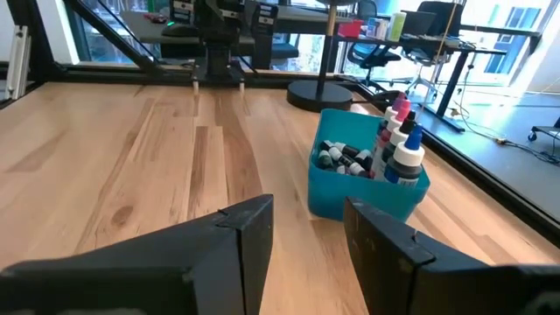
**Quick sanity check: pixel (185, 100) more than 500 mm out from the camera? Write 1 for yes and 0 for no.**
1

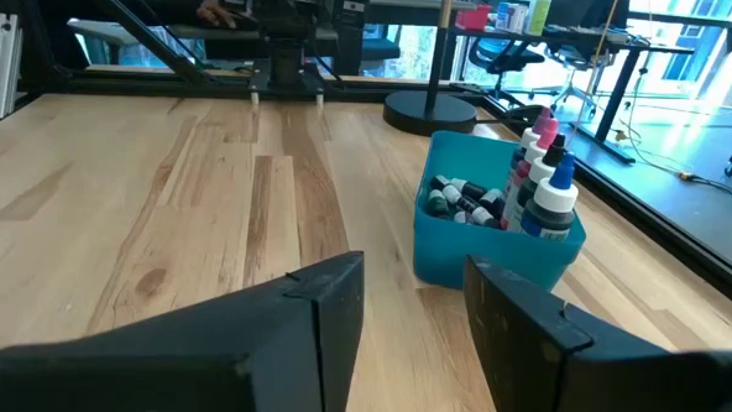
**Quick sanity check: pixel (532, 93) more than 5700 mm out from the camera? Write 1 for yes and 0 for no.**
0

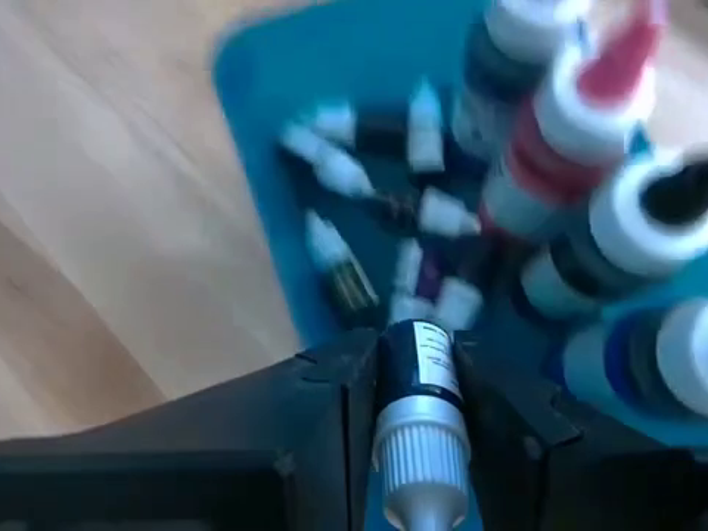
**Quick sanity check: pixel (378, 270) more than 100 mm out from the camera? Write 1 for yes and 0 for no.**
1

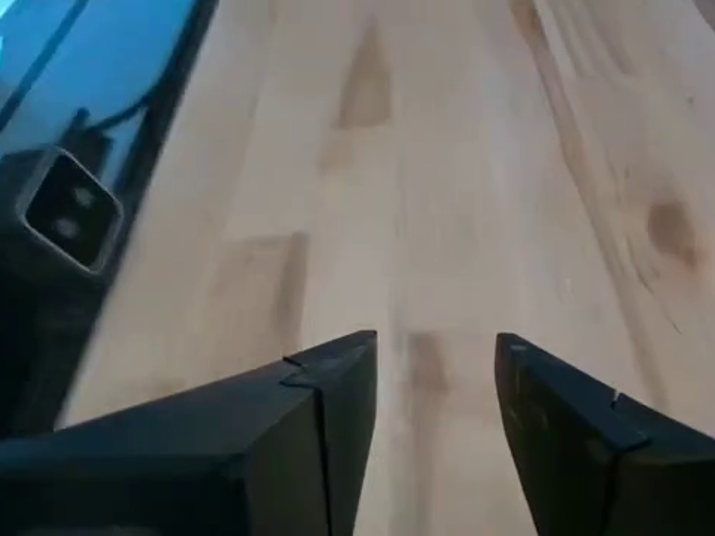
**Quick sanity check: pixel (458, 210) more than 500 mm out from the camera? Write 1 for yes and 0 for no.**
0

